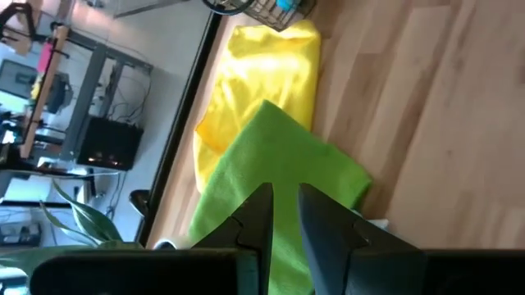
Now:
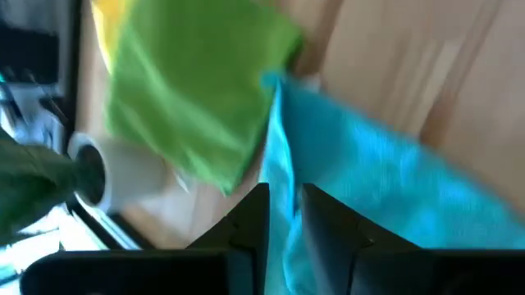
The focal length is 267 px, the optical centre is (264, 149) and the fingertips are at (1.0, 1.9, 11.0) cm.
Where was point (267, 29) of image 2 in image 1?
[339, 170]
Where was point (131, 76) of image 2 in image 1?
[221, 197]
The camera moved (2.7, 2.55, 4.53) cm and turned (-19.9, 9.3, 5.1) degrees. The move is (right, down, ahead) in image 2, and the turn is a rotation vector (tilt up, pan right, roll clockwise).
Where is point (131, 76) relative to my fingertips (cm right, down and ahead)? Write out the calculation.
In image 1: (221, 197)
Lens distortion: small
Corrected for the turn = (221, 197) rotated by (19.9, -9.3, -5.1) degrees = (175, 109)
Parallax in x = 175 - 131 = 44 px
Pixels from centre = 175 - 264 = -89 px
Depth = (focal length * move right - pixels from centre * move ahead) / parallax = (267 * 2.7 - (-89) * 4.53) / 44 = (720.9 - (-403.17)) / 44 = 1124.07 / 44 = 25.5 cm
Right of the camera ~ -12.8 cm
Down from the camera ~ -7.1 cm
Offset = (right, down, depth) - fingertips = (-12.8, -7.1, 25.5) - (1.0, 1.9, 11.0) = (-13.8, -9.0, 14.5) cm
Is that point where the fingertips would close? no
